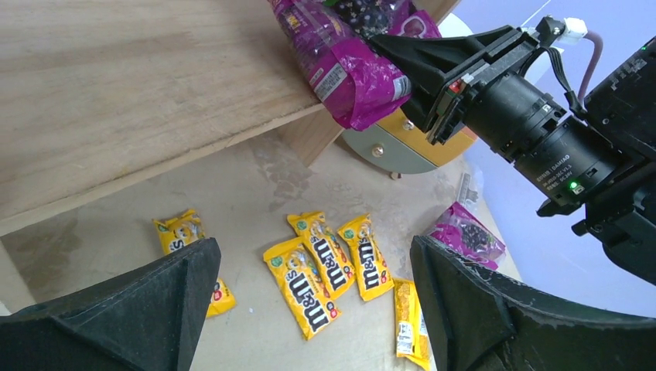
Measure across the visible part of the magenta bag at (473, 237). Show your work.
Actual span ~ 13.2 cm
Edges: (439, 216), (503, 255)
Span in pixels = sqrt((503 - 439)**2 + (255 - 216)**2) = 75 px
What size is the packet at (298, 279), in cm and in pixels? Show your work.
Actual span ~ 12.1 cm
Edges: (280, 243), (323, 327)
Span in pixels = sqrt((323 - 280)**2 + (327 - 243)**2) = 94 px
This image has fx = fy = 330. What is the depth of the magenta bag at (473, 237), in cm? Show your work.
Depth = focal length * actual span / span in pixels = 330 * 13.2 / 75 = 58.1 cm
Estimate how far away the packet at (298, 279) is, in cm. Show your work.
Depth = focal length * actual span / span in pixels = 330 * 12.1 / 94 = 42.5 cm
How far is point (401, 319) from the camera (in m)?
0.492
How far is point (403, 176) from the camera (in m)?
0.683
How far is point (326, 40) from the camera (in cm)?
26.2
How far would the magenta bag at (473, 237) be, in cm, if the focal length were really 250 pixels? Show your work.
Depth = focal length * actual span / span in pixels = 250 * 13.2 / 75 = 44.0 cm
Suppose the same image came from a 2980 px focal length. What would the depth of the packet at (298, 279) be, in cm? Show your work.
Depth = focal length * actual span / span in pixels = 2980 * 12.1 / 94 = 383.6 cm
